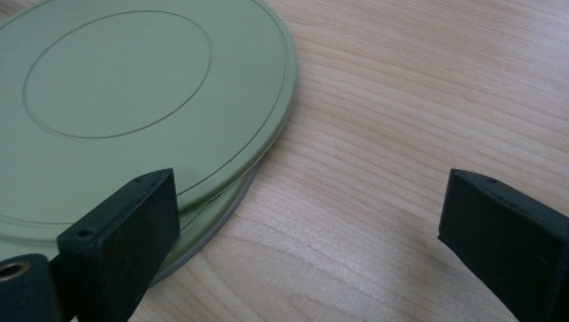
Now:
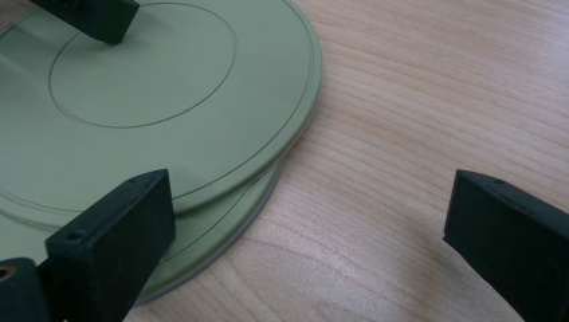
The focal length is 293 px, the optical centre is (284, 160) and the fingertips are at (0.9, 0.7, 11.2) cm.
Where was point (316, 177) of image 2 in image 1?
[290, 174]
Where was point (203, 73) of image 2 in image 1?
[178, 74]
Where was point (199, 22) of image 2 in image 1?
[172, 27]
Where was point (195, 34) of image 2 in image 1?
[171, 36]
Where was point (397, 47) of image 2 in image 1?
[372, 45]
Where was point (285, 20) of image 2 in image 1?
[259, 21]
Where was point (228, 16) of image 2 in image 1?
[204, 18]
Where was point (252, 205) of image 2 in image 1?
[227, 203]
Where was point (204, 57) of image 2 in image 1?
[180, 58]
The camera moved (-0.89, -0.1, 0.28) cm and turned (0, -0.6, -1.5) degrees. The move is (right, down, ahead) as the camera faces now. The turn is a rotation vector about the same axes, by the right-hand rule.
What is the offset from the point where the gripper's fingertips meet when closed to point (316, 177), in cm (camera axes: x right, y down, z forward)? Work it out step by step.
Match in image 1: (290, 174)
Lens distortion: small
Without the rotation = (290, 174) rotated by (0, 0.6, 1.5) degrees = (293, 174)
Disparity in x = 293 - 316 = -23 px
Pixels from centre = 293 - 284 = 9 px
Depth = (focal length × move right - pixels from centre × move ahead) / disparity = (293 × (-0.89) - 9 × 0.28) / (-23) = (-260.77 - 2.52) / (-23) = -263.29 / (-23) = 11.4 cm
Right of the camera = (x - centre x) × depth / focal length = (316 - 284) × 11.4 / 293 = 1.2 cm
Down from the camera = (y - centre y) × depth / focal length = (177 - 160) × 11.4 / 293 = 0.7 cm
Offset = (right, down, depth) - fingertips = (1.2, 0.7, 11.4) - (0.9, 0.7, 11.2) = (0.3, 0.0, 0.2) cm
Would closing now pinch that exact spot? yes
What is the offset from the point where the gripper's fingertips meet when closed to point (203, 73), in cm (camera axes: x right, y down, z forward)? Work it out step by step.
Match in image 1: (178, 74)
Lens distortion: small
Without the rotation = (178, 74) rotated by (0, 0.6, 1.5) degrees = (184, 72)
Disparity in x = 184 - 203 = -19 px
Pixels from centre = 184 - 284 = -100 px
Depth = (focal length × move right - pixels from centre × move ahead) / disparity = (293 × (-0.89) - (-100) × 0.28) / (-19) = (-260.77 - (-28)) / (-19) = -232.77 / (-19) = 12.3 cm
Right of the camera = (x - centre x) × depth / focal length = (203 - 284) × 12.3 / 293 = -3.4 cm
Down from the camera = (y - centre y) × depth / focal length = (73 - 160) × 12.3 / 293 = -3.7 cm
Offset = (right, down, depth) - fingertips = (-3.4, -3.7, 12.3) - (0.9, 0.7, 11.2) = (-4.3, -4.4, 1.1) cm
Would closing now pinch that exact spot? no
